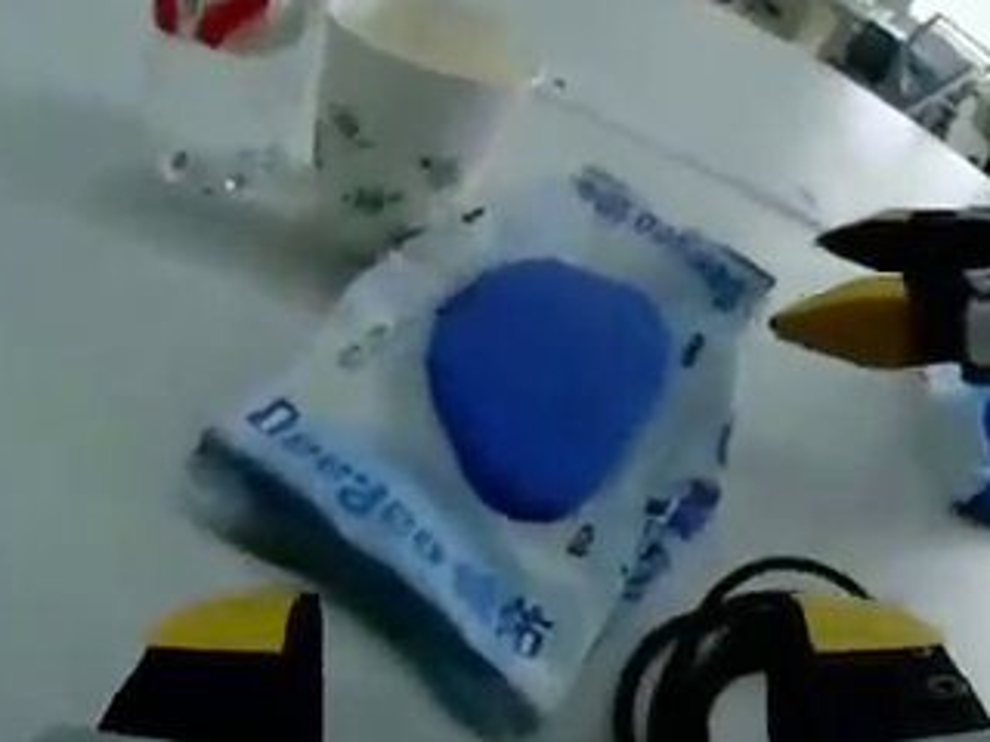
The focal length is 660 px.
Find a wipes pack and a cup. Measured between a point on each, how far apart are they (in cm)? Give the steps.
Wipes pack: pixel (487, 456), depth ≈ 18.0 cm
Cup: pixel (425, 78), depth ≈ 17.8 cm
Gap across the image ≈ 10.9 cm
Depth gap = 18.0 - 17.8 = 0.2 cm
Straight-line distance = √(gap across the image² + depth gap²) = √(10.9² + 0.2²) = 10.9 cm
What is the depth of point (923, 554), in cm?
23.4
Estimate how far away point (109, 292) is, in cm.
17.4
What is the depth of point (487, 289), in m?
0.224
